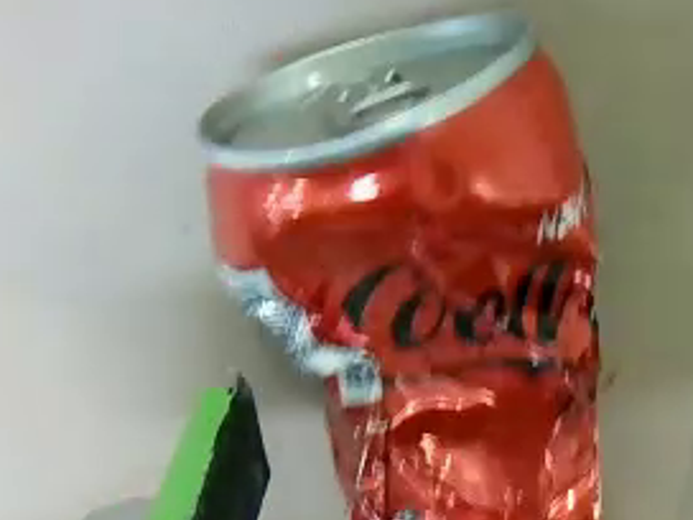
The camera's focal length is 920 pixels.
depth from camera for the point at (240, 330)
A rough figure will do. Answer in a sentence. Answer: Measured from the camera, the point at (240, 330) is 17 cm away.
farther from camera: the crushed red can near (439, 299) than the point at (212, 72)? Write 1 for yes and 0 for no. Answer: 0
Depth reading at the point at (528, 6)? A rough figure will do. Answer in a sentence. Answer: The point at (528, 6) has a depth from the camera of 14 cm.
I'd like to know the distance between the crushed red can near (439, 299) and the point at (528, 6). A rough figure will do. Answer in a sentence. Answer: Measured point to point, the crushed red can near (439, 299) and the point at (528, 6) are 6 cm apart.
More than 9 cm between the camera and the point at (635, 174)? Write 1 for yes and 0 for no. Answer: 1
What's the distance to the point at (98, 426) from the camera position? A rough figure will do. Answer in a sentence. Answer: The depth of the point at (98, 426) is 18 cm.
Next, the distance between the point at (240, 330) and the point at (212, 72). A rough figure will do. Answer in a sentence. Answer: The direct distance between the point at (240, 330) and the point at (212, 72) works out to 5 cm.
